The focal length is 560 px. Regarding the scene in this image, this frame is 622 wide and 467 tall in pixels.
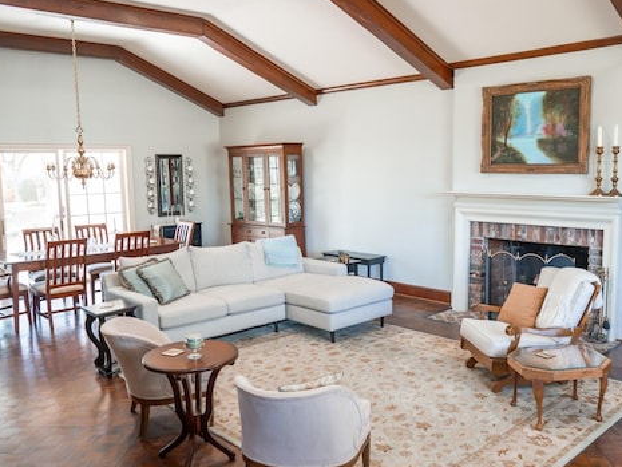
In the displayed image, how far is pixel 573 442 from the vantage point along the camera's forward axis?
11.6 feet

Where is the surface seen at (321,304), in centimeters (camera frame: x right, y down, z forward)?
(11, 71, 565)

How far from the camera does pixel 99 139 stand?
9.07m

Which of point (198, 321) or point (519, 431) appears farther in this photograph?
point (198, 321)

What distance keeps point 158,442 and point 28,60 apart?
262 inches

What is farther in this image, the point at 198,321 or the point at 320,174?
the point at 320,174

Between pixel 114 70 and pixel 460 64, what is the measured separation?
18.5 ft

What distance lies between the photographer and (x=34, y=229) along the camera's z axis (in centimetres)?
793

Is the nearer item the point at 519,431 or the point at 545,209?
the point at 519,431

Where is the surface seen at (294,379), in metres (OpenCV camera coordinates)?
(-0.13, 1.23, 4.77)

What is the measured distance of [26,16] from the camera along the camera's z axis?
6939 mm

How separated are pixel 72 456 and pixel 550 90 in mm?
5304

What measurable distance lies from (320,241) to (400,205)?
177cm

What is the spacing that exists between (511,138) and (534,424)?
329 cm

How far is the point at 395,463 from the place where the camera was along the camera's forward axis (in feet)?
11.1

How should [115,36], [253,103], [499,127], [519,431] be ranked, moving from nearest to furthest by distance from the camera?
[519,431] → [499,127] → [115,36] → [253,103]

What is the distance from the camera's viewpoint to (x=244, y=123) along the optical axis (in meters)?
9.93

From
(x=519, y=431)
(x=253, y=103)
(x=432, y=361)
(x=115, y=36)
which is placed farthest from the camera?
(x=253, y=103)

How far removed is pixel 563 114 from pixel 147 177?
6711 millimetres

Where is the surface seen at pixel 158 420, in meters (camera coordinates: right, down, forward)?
(-1.10, 1.36, 4.15)

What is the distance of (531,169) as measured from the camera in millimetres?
5832

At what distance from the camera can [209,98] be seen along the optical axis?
10.2 metres

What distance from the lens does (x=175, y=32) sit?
6884mm
